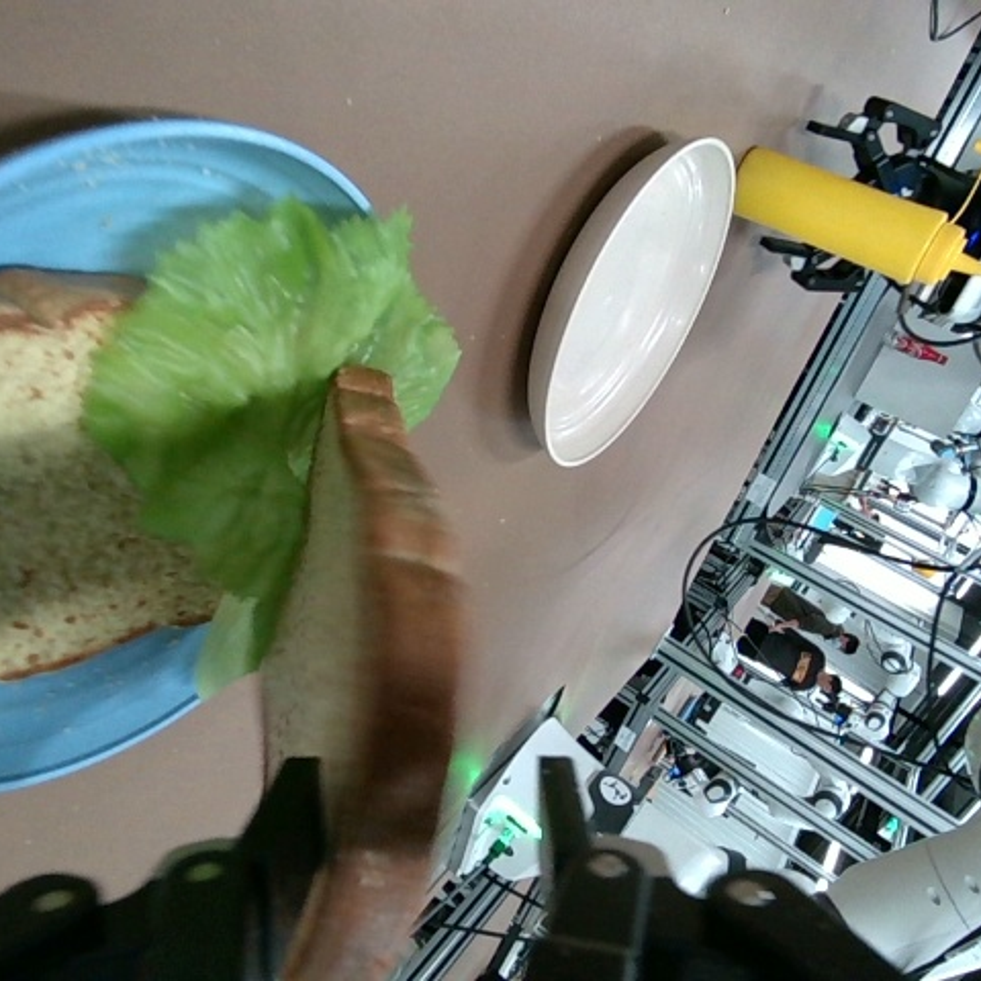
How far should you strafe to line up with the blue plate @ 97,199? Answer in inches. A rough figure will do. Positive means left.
+3
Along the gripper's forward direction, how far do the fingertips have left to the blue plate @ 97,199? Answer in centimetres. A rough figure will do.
3
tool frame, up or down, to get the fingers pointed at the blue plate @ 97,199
up
